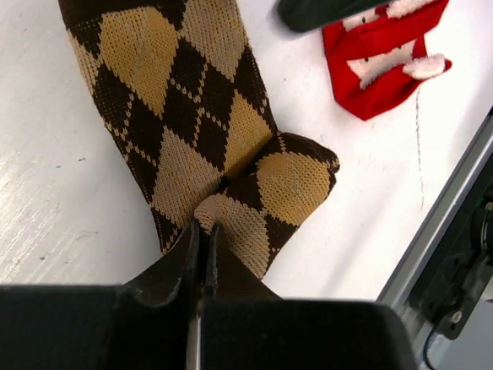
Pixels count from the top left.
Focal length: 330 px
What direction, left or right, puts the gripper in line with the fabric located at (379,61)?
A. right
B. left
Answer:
A
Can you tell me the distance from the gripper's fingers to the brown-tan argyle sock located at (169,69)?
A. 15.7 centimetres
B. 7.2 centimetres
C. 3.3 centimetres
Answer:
B
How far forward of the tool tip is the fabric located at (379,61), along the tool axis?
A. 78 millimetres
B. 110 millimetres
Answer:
B
